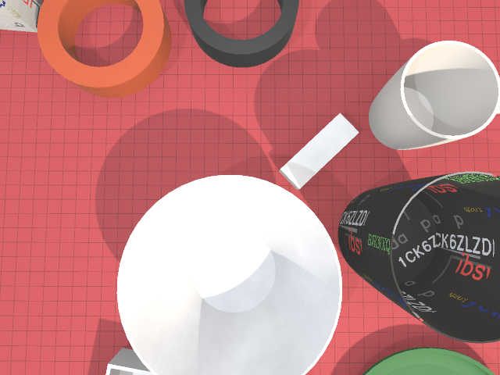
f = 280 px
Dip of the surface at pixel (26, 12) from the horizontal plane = 90°
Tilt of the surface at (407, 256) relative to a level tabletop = 0°
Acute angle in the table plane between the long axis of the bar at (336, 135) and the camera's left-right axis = 43°
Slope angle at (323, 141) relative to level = 0°
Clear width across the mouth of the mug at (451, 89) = 6.7 centimetres
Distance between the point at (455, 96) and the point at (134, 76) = 27.6 centimetres
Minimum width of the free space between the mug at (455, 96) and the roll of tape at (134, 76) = 19.5 centimetres
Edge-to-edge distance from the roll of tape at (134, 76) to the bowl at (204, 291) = 11.5 centimetres
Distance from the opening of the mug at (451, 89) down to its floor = 6.4 centimetres
